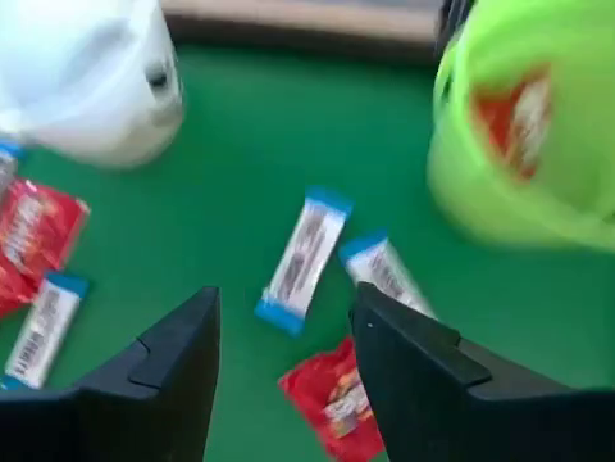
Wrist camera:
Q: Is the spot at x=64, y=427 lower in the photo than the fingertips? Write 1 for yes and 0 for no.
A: 1
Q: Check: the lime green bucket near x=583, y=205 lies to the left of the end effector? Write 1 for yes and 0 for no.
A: 0
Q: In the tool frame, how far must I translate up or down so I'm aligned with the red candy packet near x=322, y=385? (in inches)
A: 5.2 in down
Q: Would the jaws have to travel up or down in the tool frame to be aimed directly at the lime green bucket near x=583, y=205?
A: Down
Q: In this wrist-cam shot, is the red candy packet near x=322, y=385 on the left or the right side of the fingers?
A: Right
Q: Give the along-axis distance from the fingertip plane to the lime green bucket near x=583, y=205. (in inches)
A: 6.3 in
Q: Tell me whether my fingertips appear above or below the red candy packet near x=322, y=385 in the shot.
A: Above
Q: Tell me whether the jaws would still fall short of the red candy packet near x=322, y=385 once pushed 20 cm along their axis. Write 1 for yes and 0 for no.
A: 0
